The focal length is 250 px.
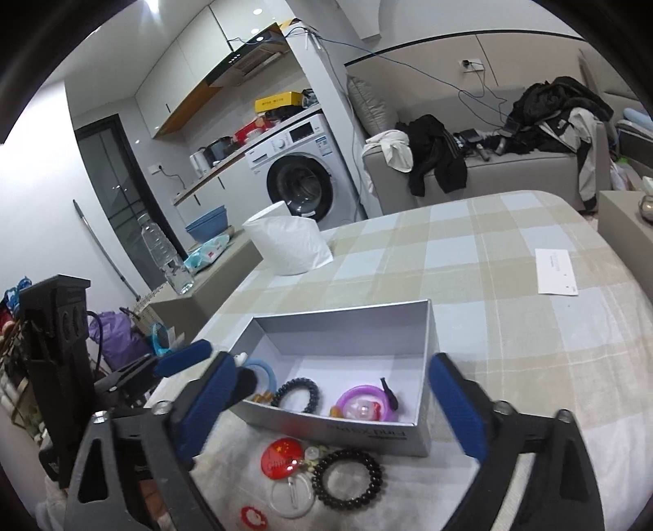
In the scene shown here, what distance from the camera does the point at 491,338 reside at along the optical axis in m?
0.186

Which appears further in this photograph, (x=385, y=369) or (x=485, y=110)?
(x=485, y=110)

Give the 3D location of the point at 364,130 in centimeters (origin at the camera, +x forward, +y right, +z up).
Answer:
(128.3, 17.7, 90.5)

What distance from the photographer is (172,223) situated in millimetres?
2002

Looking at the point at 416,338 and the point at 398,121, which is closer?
the point at 416,338

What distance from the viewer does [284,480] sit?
15.0cm

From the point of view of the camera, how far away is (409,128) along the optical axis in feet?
3.729

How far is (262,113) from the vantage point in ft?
4.383

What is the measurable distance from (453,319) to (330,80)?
1376 millimetres

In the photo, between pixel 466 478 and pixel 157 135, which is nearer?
pixel 466 478

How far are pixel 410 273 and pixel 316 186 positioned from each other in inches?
50.51

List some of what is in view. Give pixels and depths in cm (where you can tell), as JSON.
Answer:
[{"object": "red China badge", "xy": [284, 454], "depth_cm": 16.8}, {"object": "black bead bracelet", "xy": [347, 478]}, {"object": "paper slip", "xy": [557, 272]}, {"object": "clear round badge cover", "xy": [292, 496]}]

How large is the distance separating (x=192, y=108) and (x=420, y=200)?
2.202 metres

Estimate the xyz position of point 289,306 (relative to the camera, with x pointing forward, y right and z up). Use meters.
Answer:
(0.369, -0.067, -0.035)

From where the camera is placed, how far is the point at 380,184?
3.645ft

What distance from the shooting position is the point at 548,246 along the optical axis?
23.1 cm

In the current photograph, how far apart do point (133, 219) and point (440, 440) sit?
2.493 m

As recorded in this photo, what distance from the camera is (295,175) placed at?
145.6 cm
